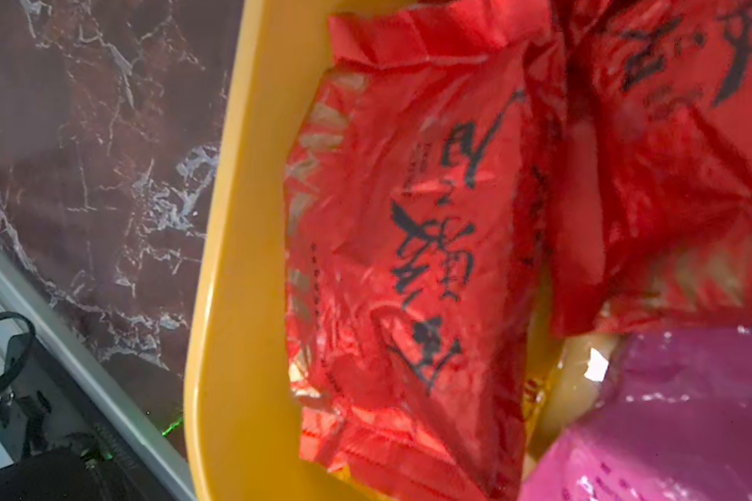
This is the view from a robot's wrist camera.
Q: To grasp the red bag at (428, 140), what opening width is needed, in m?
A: Roughly 0.053 m.
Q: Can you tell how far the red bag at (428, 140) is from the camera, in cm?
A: Around 11.5 cm.
